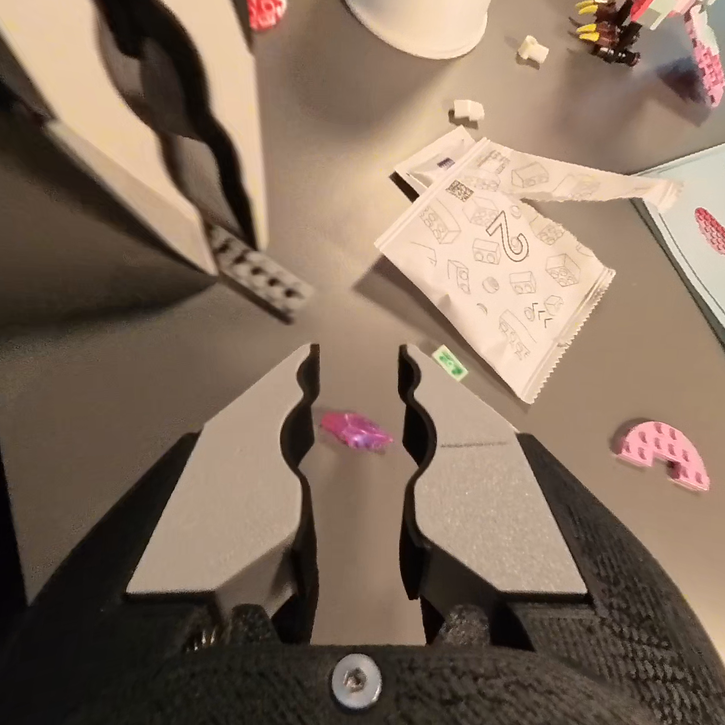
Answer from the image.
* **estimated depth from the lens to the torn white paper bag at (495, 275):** 200 millimetres
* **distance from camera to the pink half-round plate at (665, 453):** 197 millimetres
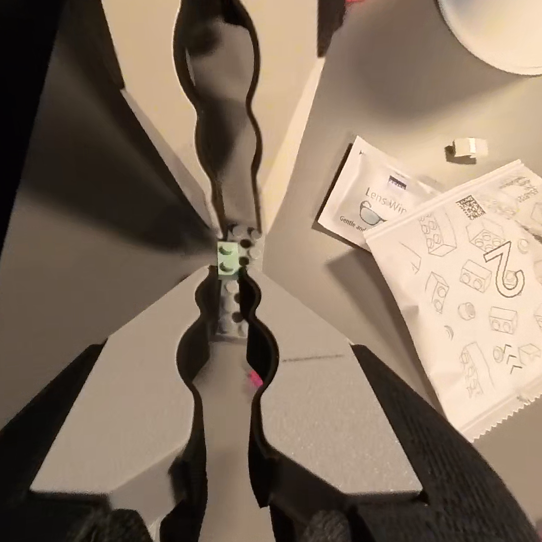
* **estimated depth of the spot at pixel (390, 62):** 223 millimetres
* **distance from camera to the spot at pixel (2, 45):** 244 millimetres
